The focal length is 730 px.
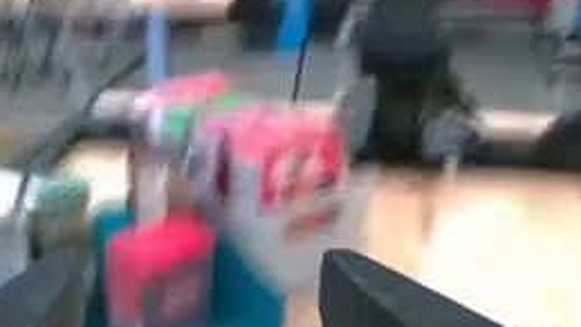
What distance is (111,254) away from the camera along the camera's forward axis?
0.459m

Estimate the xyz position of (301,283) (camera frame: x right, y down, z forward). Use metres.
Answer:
(0.006, 0.092, 0.572)

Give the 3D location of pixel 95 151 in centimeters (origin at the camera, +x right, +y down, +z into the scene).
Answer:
(-22.7, -1.4, 82.1)

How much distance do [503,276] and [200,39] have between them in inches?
128.80

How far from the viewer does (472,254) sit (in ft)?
2.102

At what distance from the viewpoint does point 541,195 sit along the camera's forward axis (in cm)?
74.9

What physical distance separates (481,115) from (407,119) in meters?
0.149

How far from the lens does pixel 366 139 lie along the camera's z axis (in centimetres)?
82.1

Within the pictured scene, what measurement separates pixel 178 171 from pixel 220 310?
0.102m

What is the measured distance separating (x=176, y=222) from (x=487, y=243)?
29.5 cm

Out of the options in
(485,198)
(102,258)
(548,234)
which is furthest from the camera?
(485,198)

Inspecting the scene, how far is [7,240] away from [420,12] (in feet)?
1.549

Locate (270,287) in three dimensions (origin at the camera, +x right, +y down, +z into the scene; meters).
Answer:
(-0.014, 0.077, 0.457)

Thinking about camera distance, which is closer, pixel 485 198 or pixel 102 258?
pixel 102 258

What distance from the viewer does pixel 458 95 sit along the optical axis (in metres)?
0.860

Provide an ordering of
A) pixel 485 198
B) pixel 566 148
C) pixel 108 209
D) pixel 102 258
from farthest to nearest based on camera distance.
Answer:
1. pixel 566 148
2. pixel 485 198
3. pixel 108 209
4. pixel 102 258

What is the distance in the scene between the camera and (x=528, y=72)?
3.936 m

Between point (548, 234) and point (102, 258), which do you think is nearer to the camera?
point (102, 258)

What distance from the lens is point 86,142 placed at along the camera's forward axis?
0.840m

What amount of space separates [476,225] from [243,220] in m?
0.258

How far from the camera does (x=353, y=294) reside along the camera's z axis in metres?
0.096

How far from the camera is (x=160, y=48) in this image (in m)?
2.427
